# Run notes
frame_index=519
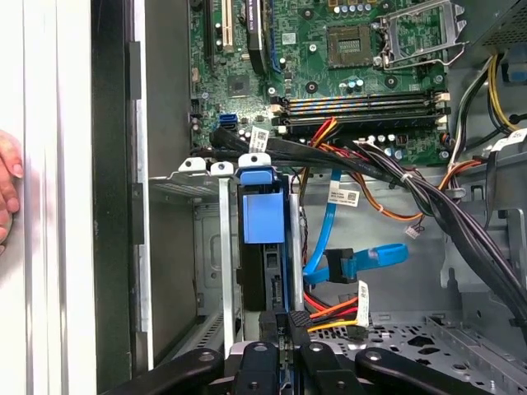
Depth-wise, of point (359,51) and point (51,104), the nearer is point (359,51).
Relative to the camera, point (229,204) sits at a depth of 0.179 metres.
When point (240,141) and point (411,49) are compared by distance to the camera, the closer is point (240,141).
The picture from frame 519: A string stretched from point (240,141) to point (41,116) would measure 0.260 metres.
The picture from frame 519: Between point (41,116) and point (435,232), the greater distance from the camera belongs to point (41,116).
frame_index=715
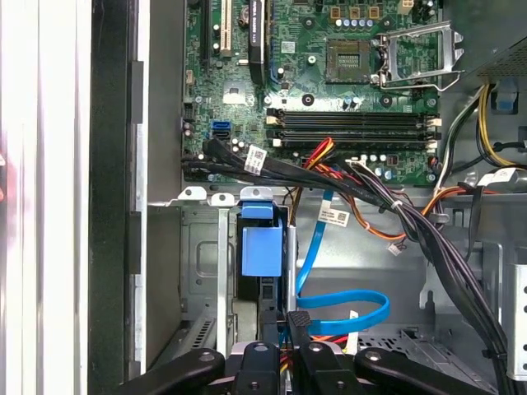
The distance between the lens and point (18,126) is 0.339 metres.
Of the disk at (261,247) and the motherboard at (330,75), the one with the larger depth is the motherboard.
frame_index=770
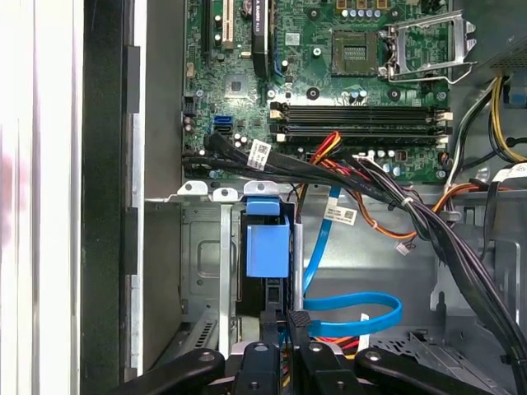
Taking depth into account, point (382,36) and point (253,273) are 0.260 metres apart.
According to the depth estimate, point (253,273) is 0.163 metres from the camera.
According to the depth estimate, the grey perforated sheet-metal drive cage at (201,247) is 0.316 metres from the camera.
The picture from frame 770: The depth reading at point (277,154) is 0.230 metres.
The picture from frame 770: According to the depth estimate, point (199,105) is 0.302 metres from the camera.
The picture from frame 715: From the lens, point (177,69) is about 0.286 metres away.
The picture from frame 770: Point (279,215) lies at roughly 0.165 metres from the camera.
